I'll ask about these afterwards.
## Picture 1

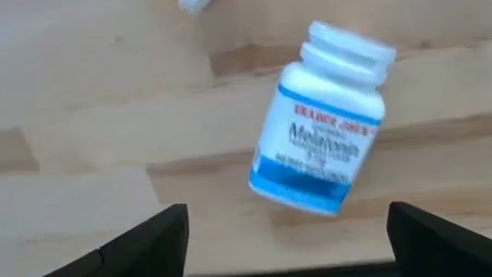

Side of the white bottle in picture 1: right.
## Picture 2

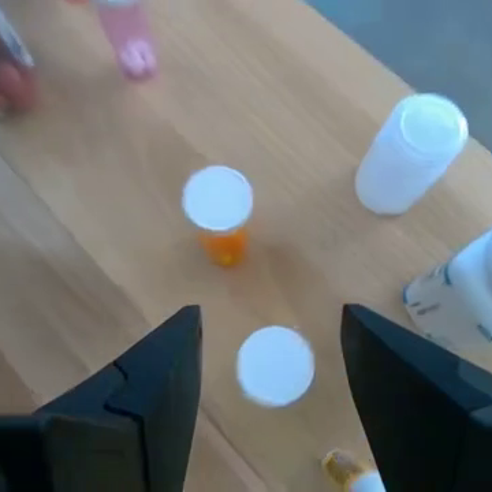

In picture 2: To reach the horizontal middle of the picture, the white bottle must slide left.
